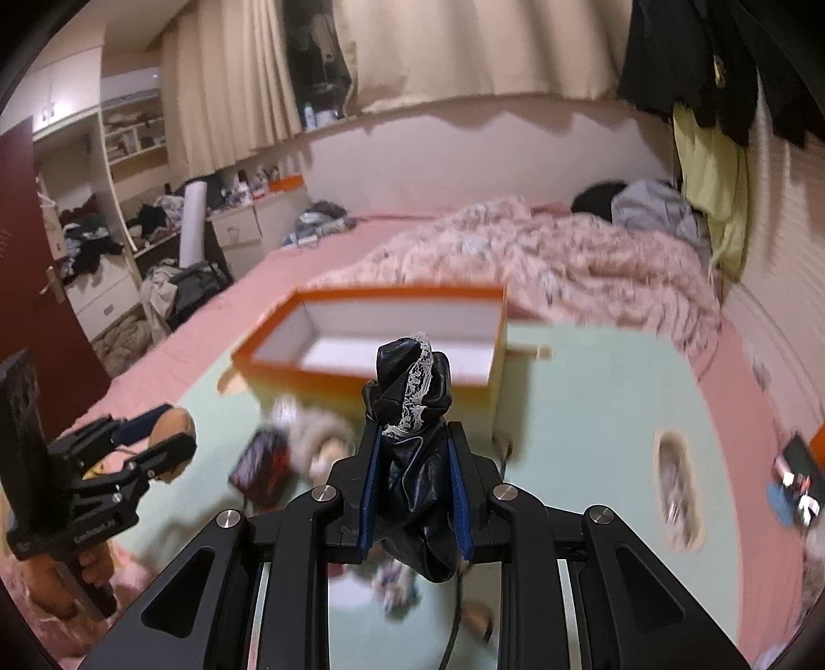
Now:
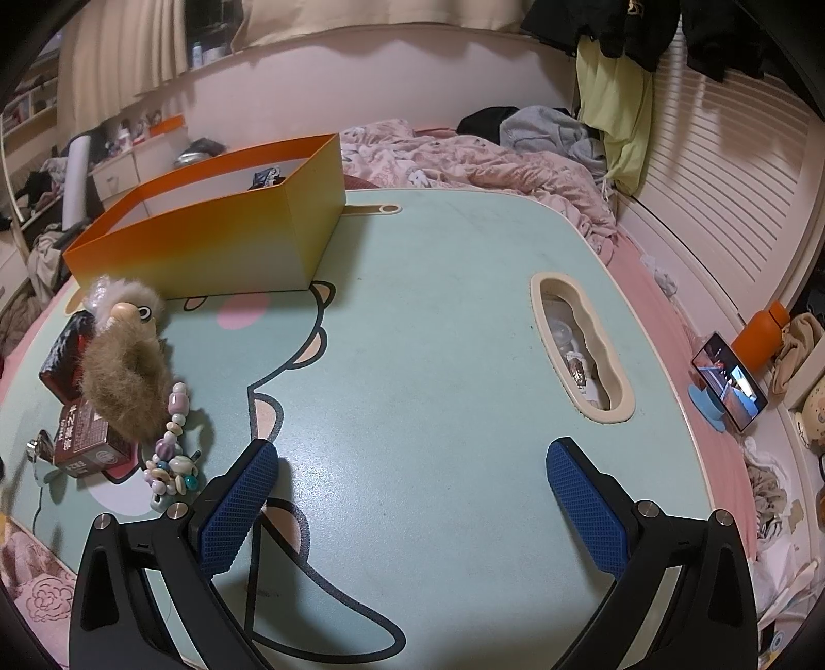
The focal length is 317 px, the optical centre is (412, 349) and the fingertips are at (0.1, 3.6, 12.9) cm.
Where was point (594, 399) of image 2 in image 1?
[681, 529]
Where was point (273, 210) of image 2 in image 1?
[480, 397]
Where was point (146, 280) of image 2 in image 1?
[336, 408]
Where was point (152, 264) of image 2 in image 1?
[343, 398]
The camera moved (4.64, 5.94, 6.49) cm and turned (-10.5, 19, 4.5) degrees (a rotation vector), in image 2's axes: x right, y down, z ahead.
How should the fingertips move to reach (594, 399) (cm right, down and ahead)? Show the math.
Match in image 1: (681, 529)
Lens distortion: too large to triangulate
Depth by eye ≈ 14.8 cm
Right of the camera ≈ 9.7 cm
Down from the camera ≈ 2.6 cm
From the fingertips = (right, down, depth) − fingertips = (9.7, 2.6, 14.8) − (0.1, 3.6, 12.9) = (9.6, -1.0, 1.9) cm
Would closing now pinch that exact spot? no
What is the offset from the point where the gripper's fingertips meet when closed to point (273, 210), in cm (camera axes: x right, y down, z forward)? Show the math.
Match in image 1: (480, 397)
Lens distortion: too large to triangulate
Depth by eye ≈ 13.7 cm
Right of the camera ≈ -7.0 cm
Down from the camera ≈ -7.0 cm
From the fingertips = (right, down, depth) − fingertips = (-7.0, -7.0, 13.7) − (0.1, 3.6, 12.9) = (-7.1, -10.6, 0.8) cm
Would closing now pinch that exact spot? no
